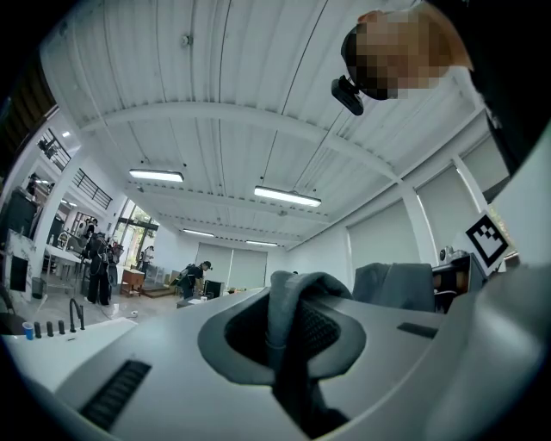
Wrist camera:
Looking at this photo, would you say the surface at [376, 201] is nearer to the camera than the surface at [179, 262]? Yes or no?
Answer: Yes
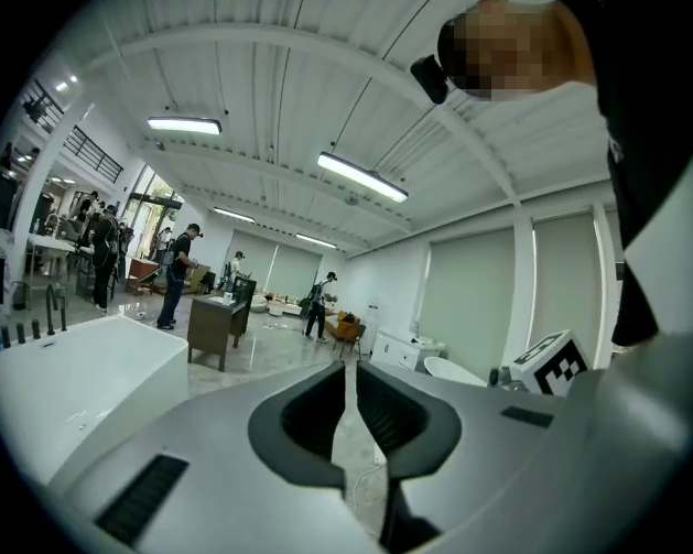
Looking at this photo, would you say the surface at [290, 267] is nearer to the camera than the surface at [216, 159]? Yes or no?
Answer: No
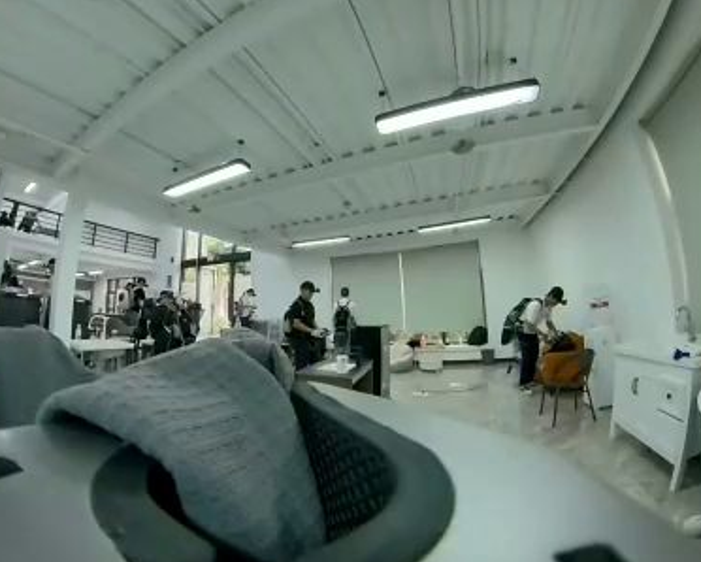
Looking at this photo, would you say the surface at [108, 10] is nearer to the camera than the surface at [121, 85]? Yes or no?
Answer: Yes
